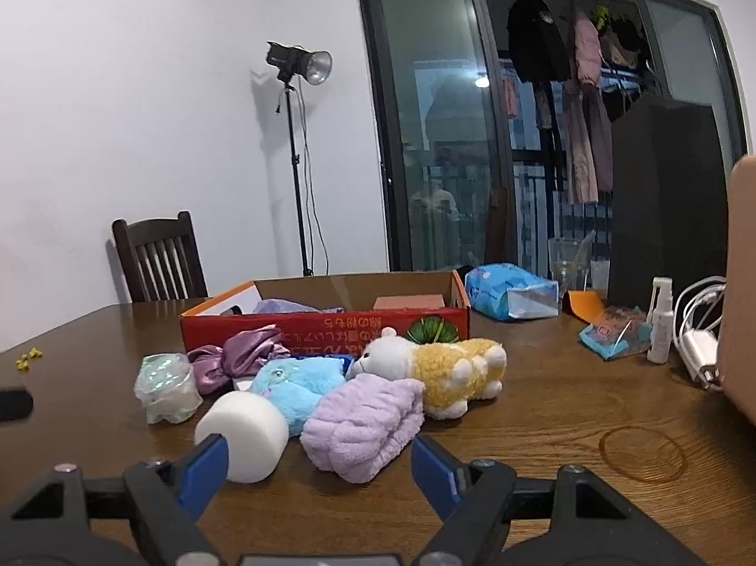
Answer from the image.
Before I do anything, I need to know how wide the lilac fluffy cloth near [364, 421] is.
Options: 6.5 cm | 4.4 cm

6.5 cm

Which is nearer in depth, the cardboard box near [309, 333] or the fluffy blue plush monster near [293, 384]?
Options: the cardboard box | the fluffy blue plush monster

the fluffy blue plush monster

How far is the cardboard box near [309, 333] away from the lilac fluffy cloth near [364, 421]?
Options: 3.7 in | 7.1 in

7.1 in

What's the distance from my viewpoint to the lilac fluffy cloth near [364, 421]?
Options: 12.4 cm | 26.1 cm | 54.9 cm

26.1 cm

